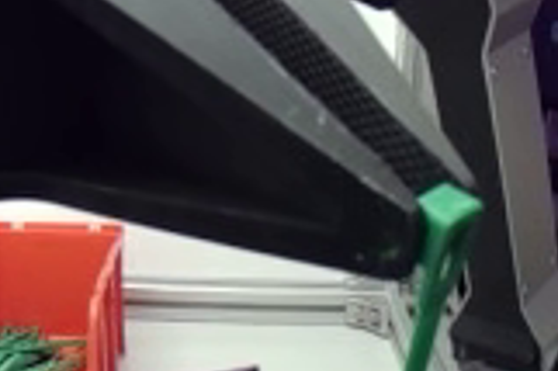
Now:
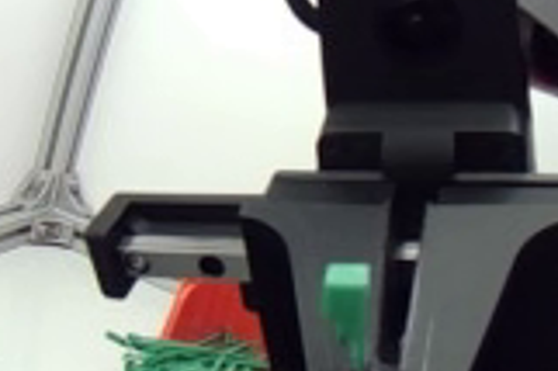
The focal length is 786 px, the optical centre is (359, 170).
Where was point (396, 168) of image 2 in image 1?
moved
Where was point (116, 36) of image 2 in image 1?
out of view
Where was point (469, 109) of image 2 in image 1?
moved
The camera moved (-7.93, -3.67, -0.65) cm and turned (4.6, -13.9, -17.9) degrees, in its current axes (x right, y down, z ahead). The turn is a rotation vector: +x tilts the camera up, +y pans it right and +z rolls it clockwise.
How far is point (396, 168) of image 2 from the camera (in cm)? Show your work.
Match in image 1: it moved, so can't triangulate
Depth by eye ≈ 17.2 cm
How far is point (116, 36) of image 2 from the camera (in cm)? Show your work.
Match in image 1: out of view, so can't triangulate
Depth by eye ≈ 90.7 cm
